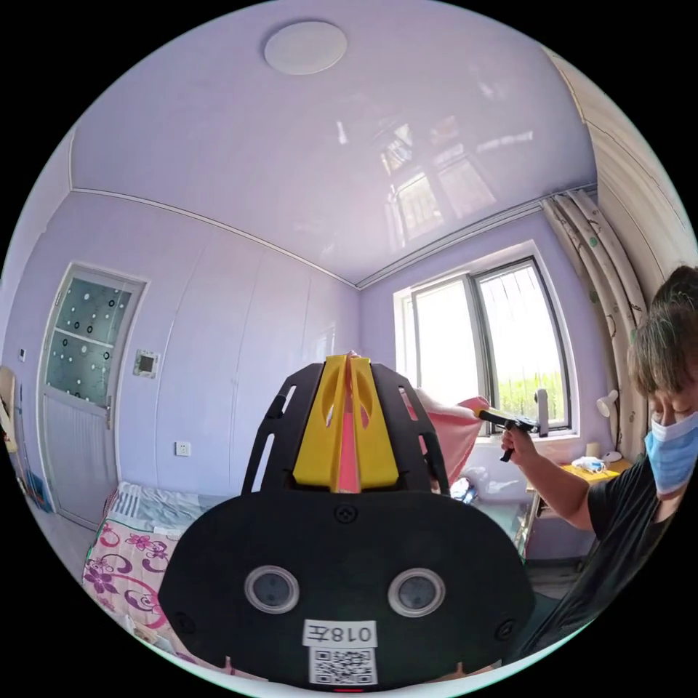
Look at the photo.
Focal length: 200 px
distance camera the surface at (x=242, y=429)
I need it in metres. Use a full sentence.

Looking through the camera, the surface at (x=242, y=429) is about 1.395 m away.

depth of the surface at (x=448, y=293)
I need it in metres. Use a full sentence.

Seen from the camera, the surface at (x=448, y=293) lies at a depth of 1.783 m.

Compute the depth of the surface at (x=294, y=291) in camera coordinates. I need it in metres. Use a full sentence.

The estimated depth of the surface at (x=294, y=291) from the camera is 1.945 m.

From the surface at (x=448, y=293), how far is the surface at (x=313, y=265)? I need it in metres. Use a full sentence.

Going straight from the surface at (x=448, y=293) to the surface at (x=313, y=265) covers 1.440 m.

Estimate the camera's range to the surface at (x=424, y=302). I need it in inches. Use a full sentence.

Along the camera's viewing axis, the surface at (x=424, y=302) is 76.3 in out.

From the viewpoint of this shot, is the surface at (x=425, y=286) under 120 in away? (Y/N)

Y

